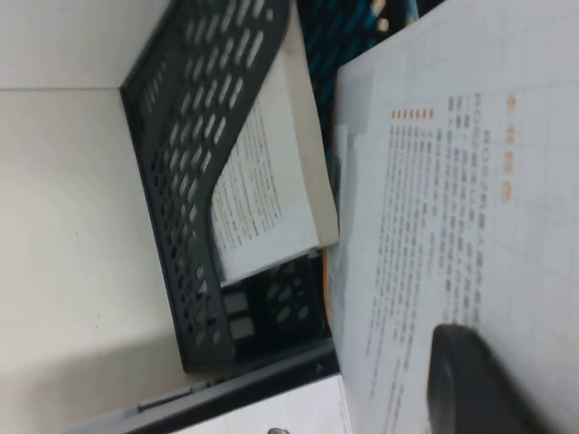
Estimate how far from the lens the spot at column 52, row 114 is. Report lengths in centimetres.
~47.7 cm
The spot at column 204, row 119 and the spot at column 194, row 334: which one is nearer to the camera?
The spot at column 204, row 119
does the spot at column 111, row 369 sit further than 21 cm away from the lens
Yes
